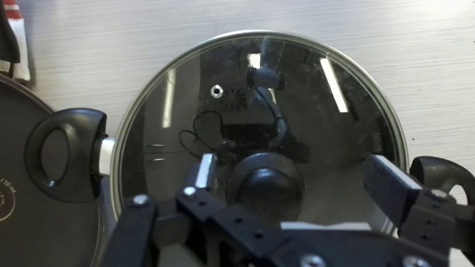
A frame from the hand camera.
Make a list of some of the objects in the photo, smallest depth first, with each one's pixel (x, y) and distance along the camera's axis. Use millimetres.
1. black pot with lid: [290, 123]; 219 mm
2. red and white packet: [21, 71]; 293 mm
3. black frying pan: [37, 229]; 332 mm

